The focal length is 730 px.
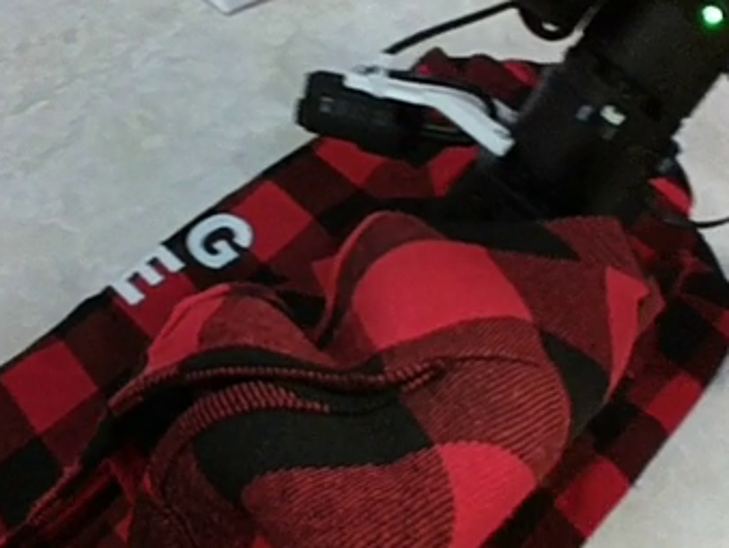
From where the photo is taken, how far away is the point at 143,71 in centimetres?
47.8

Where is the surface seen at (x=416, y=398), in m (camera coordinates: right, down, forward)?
(0.007, 0.018, 0.104)

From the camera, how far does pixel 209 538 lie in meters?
0.105

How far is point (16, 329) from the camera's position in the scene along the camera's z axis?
0.366 meters

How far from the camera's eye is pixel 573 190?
0.898 ft

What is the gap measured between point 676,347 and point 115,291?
1.023ft

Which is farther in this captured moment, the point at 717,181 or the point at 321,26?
the point at 321,26

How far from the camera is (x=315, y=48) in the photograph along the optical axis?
505 mm

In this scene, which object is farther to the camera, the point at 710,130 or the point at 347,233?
the point at 710,130

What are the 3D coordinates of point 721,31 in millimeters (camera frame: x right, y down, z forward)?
(127, -83, 228)

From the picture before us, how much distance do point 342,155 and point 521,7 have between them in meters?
0.202

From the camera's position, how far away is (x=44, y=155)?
0.431m

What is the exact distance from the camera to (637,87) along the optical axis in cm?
25.0

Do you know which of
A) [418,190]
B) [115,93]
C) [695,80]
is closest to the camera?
[695,80]

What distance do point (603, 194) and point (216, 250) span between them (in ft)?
0.703

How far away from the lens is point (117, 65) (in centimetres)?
48.0

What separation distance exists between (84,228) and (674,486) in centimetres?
35.9

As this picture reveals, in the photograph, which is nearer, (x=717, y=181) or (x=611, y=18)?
(x=611, y=18)

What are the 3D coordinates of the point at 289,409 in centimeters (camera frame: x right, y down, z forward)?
(-1.1, 1.9, 10.2)

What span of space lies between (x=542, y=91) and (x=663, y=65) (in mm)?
50

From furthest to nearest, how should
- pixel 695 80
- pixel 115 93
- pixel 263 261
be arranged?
1. pixel 115 93
2. pixel 263 261
3. pixel 695 80

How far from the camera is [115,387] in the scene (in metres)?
0.345

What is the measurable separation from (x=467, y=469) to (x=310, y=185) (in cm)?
34.1
